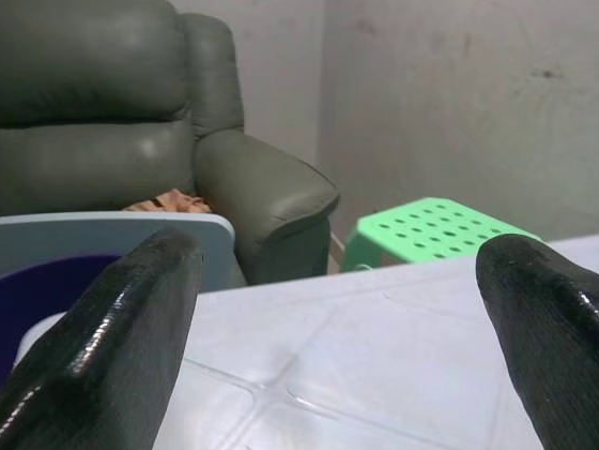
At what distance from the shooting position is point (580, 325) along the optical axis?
0.216 feet

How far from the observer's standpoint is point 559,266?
3.11 inches

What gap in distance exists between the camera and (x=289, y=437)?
218mm

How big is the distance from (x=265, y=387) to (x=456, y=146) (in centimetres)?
85.1

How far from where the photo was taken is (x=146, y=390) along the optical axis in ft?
0.234

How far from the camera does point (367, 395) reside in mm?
244

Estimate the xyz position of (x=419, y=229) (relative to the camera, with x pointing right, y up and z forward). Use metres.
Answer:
(0.216, -0.009, 0.777)

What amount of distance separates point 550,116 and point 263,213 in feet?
1.889

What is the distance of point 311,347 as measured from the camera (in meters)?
0.276

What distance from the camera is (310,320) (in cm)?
30.0

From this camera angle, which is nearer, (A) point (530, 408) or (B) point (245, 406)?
(A) point (530, 408)

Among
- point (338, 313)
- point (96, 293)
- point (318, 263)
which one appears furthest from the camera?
point (318, 263)

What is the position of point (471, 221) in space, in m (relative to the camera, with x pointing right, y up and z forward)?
(0.323, 0.007, 0.812)

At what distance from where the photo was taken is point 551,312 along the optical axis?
7.2cm

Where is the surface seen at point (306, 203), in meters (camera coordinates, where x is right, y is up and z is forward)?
(0.015, 0.044, 0.878)

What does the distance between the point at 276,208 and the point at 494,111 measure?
0.485m

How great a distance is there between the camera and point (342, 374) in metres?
0.257

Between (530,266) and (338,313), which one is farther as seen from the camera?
(338,313)

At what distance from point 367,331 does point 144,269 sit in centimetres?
23.9

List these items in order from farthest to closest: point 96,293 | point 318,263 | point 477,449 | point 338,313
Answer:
point 318,263, point 338,313, point 477,449, point 96,293

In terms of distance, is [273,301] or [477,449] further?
[273,301]

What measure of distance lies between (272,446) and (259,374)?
1.85 inches

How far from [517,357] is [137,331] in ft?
0.230
